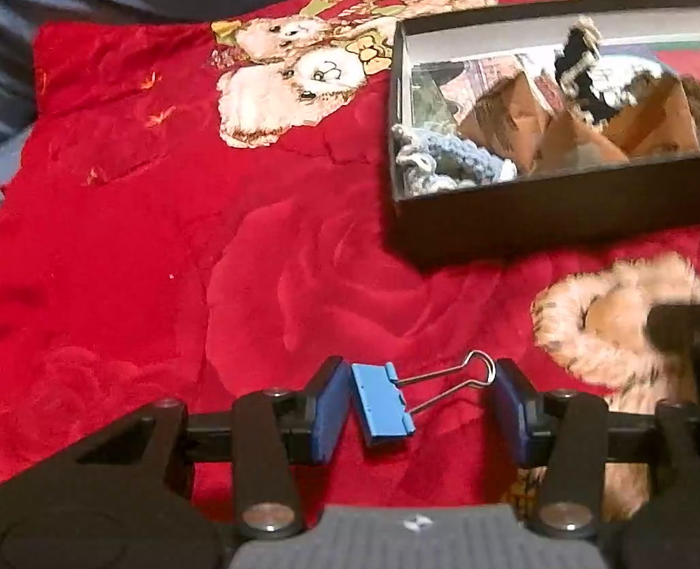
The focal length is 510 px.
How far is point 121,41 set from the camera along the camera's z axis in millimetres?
499

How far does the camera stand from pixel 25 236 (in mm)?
311

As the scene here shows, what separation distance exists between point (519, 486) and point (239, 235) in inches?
7.01

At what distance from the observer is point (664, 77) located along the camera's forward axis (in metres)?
0.177

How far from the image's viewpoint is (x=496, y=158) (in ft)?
0.762

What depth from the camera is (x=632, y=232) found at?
0.199 m

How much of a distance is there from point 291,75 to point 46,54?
32.8 centimetres

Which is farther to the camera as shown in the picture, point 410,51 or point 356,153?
point 410,51

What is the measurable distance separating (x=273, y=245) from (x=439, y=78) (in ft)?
0.575

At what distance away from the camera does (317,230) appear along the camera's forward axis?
0.803 feet

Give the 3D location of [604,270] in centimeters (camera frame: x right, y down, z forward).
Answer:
(10.8, -0.5, 19.7)

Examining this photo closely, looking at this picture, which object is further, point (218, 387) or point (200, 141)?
point (200, 141)

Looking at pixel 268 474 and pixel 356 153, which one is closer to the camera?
pixel 268 474

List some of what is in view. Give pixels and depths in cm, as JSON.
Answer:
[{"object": "blue binder clip", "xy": [380, 410], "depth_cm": 15.2}, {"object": "red blanket", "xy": [153, 256], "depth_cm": 26.1}]

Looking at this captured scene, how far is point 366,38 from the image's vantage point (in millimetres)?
416

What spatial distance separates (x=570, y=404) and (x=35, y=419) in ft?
0.677

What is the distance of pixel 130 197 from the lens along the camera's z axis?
31.3 cm

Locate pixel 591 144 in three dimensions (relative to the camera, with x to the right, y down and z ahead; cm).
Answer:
(9.9, -5.7, 18.8)
